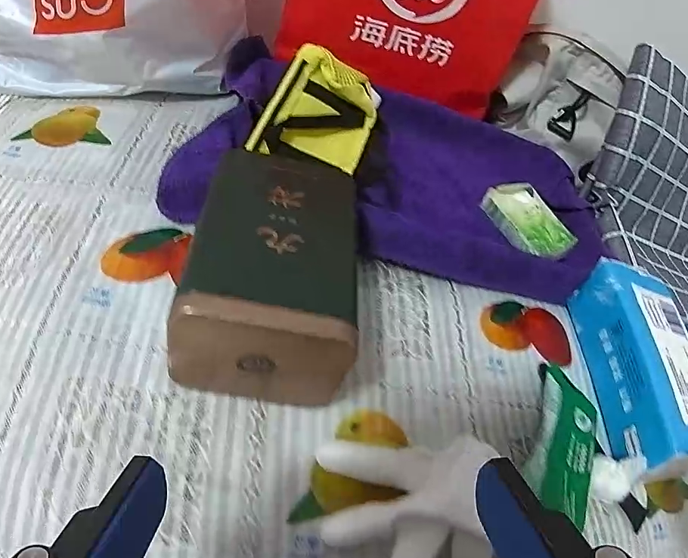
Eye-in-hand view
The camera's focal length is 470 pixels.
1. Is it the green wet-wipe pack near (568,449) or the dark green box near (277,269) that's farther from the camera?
green wet-wipe pack
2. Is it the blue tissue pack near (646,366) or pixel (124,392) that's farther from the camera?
blue tissue pack near (646,366)
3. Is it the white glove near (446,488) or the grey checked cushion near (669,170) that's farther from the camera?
grey checked cushion
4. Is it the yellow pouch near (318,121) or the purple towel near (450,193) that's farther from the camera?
purple towel
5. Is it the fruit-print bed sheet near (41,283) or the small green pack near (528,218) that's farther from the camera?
small green pack
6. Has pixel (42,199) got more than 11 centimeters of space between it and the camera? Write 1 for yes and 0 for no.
1
